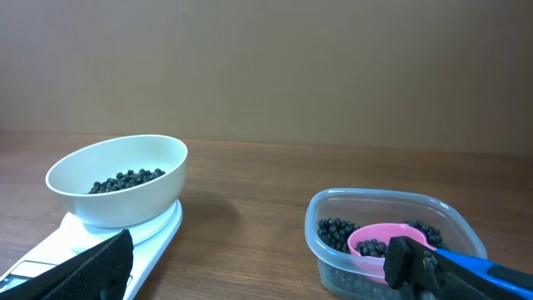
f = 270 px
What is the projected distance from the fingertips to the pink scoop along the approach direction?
16.6 cm.
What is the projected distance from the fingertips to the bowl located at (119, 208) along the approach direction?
16.8 cm.
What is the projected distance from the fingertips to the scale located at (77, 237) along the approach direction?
17.5 cm.
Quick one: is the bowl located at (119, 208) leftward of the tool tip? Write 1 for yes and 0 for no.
1
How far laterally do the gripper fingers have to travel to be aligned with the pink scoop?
13.2 cm right.
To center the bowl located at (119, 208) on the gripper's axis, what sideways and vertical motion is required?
16.0 cm left, 11.0 cm down.
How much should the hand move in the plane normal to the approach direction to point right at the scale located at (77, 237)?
22.5 cm left, 15.8 cm down.
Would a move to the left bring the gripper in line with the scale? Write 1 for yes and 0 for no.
1
